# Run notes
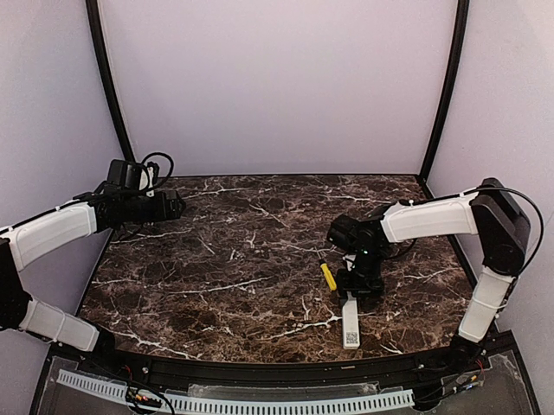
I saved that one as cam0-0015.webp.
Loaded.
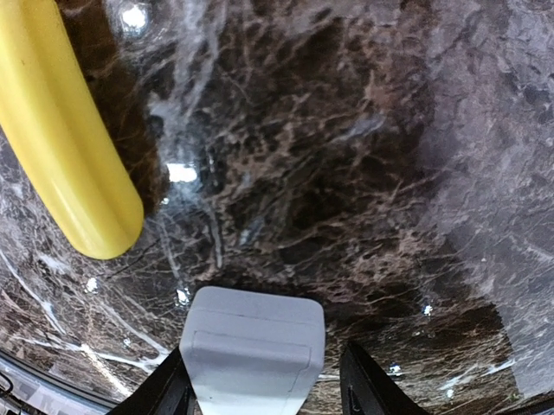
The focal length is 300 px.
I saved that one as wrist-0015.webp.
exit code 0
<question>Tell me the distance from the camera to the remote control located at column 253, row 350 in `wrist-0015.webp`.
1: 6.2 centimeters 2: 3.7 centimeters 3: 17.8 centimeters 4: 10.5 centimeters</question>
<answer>1</answer>
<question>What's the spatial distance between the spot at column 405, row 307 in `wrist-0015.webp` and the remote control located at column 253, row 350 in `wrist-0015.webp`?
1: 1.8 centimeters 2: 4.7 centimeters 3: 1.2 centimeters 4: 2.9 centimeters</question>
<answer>2</answer>
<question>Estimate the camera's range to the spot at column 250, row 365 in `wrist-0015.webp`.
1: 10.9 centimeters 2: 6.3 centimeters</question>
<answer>2</answer>
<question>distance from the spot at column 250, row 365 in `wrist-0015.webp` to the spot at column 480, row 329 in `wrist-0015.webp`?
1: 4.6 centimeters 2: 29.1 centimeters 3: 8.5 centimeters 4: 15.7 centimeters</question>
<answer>3</answer>
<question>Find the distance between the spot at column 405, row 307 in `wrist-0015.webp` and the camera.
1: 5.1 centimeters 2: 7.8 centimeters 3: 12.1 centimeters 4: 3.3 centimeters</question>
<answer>2</answer>
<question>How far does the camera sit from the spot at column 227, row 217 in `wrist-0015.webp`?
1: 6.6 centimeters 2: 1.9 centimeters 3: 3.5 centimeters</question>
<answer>1</answer>
